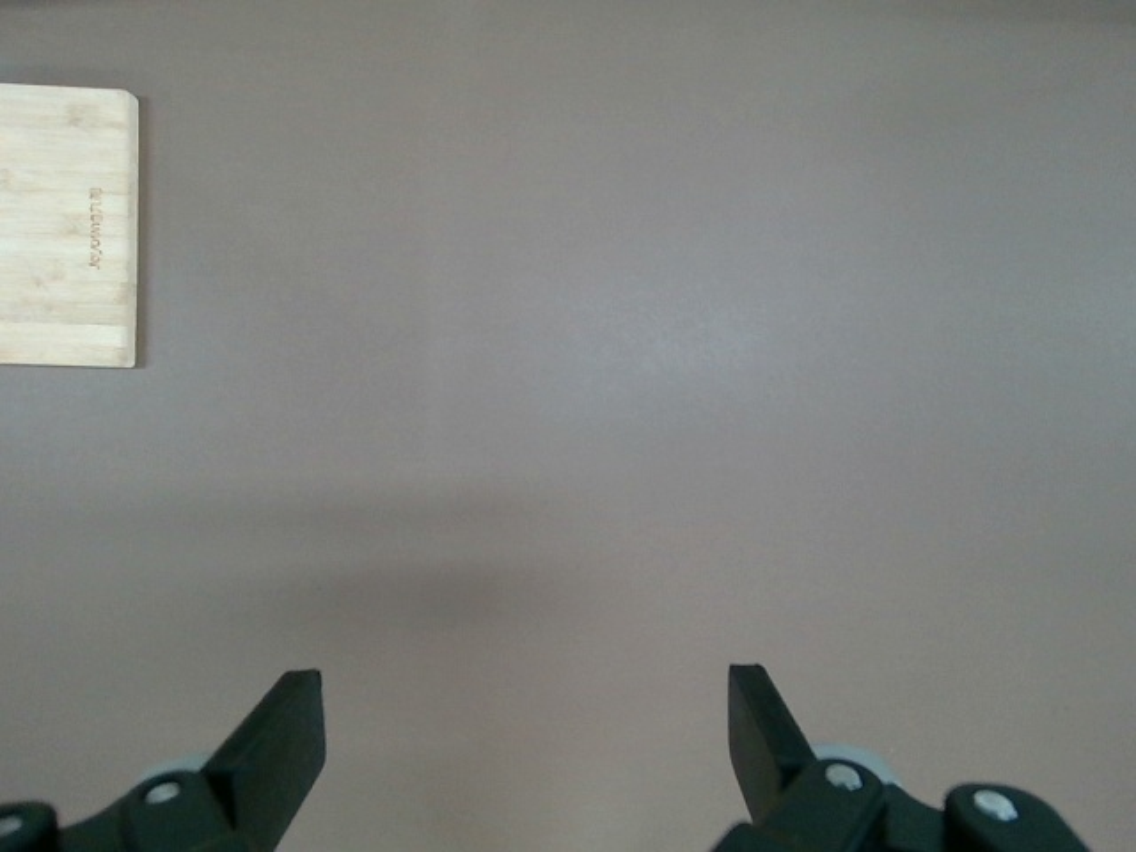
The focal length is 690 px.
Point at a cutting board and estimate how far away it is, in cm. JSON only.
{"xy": [68, 141], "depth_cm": 58.5}
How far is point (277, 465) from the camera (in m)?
0.62
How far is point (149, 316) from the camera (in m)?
0.61
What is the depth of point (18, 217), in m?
0.59
